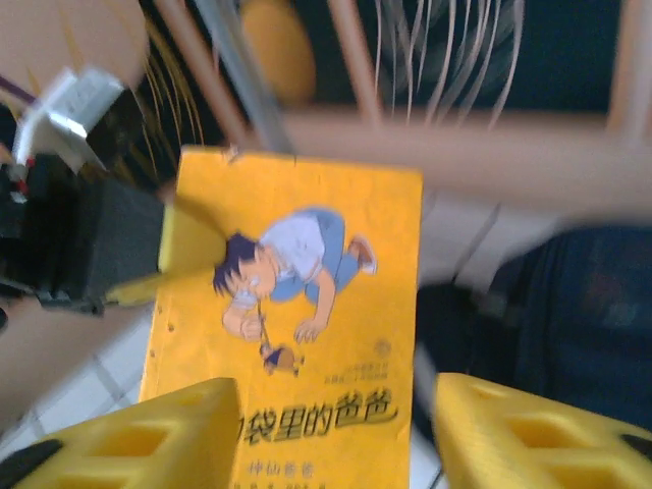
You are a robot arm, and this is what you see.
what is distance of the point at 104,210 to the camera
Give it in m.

Around 0.194 m.

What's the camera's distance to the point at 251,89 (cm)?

Around 76.2 cm.

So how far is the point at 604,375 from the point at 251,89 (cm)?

70.4 cm

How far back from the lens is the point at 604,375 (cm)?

I'd say 30.3 cm.

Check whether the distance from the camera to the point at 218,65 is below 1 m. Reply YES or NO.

YES

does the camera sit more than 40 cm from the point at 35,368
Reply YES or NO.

YES

